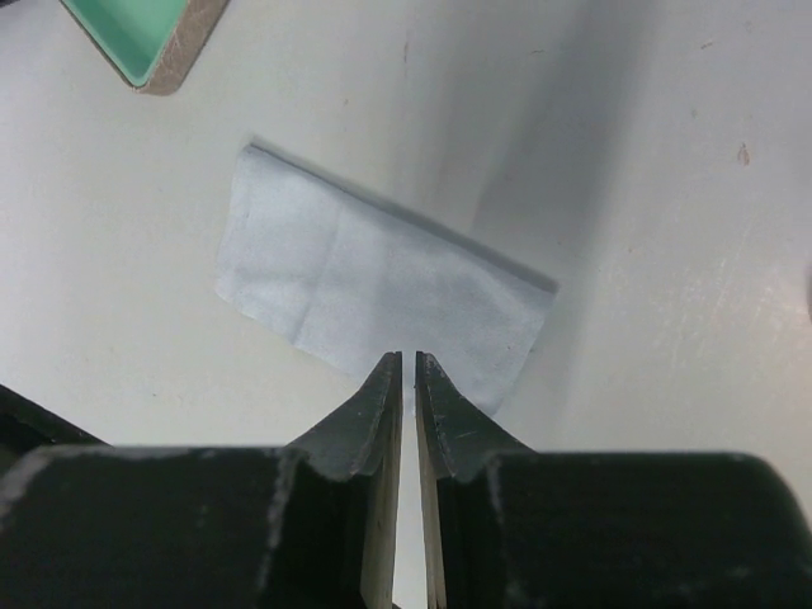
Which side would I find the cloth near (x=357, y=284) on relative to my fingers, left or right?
left

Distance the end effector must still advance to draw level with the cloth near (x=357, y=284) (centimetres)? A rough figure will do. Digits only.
5

